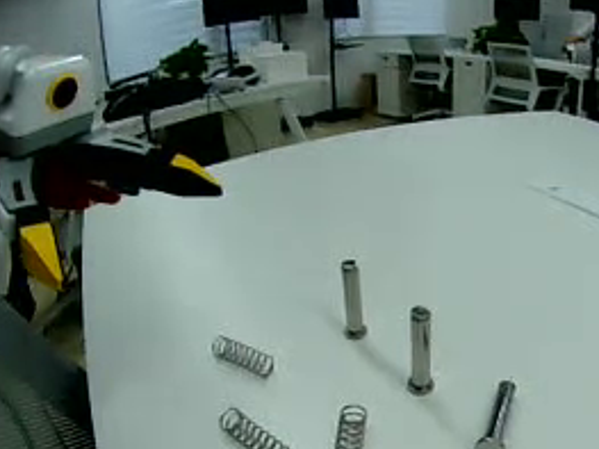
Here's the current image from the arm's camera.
(1) How far from the camera would you say the pins near x=420, y=352 is?
Solution: 27.2 cm.
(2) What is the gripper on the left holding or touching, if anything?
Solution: It isn't holding or touching anything; its jaws are open and empty.
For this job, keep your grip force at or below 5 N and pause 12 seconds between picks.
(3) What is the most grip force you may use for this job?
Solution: The most grip force I may use is 5 N.
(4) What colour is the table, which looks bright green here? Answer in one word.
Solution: White
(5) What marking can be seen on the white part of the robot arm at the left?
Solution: It has a dark circle with a yellow ring around it.
